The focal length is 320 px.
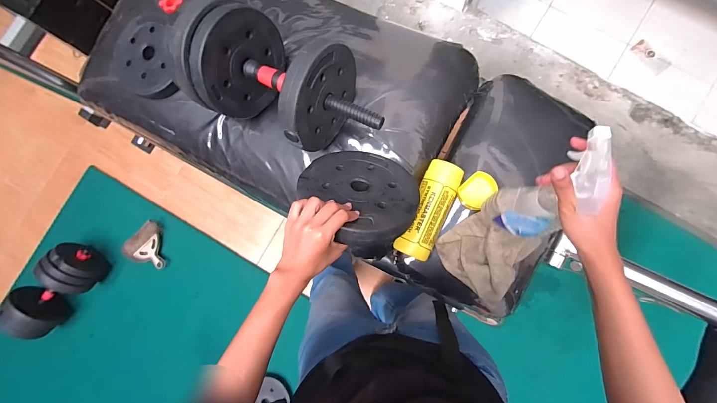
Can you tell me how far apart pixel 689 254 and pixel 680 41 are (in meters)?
1.038

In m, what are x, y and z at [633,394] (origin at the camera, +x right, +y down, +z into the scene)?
(0.271, 0.191, 0.319)

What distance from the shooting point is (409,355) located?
0.389 meters

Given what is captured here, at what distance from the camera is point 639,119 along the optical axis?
1174 millimetres

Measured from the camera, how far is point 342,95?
57.4 centimetres

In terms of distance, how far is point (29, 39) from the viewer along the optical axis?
55.42 inches

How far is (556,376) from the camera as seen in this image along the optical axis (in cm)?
110.4

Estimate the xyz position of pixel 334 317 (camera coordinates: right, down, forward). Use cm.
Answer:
(-4.6, 22.1, 61.7)

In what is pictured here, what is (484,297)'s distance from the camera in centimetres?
57.2

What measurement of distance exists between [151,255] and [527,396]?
1.497m

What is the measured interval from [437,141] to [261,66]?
348 millimetres

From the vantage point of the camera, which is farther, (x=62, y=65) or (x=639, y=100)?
(x=62, y=65)

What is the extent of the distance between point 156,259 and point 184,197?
264mm

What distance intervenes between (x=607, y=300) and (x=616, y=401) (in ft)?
0.333

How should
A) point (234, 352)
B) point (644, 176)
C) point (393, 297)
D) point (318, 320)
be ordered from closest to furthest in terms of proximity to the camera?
point (234, 352), point (318, 320), point (393, 297), point (644, 176)

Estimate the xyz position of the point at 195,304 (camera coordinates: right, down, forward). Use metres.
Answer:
(-0.679, 0.428, 1.347)

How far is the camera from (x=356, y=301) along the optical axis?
765 mm

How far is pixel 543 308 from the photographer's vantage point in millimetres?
1155

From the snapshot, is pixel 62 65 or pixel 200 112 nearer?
pixel 200 112

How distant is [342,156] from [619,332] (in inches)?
17.18

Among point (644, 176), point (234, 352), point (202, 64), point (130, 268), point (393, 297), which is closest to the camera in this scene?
point (234, 352)

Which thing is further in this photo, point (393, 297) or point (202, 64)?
point (393, 297)

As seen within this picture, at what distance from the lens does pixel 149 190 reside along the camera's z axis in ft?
4.398
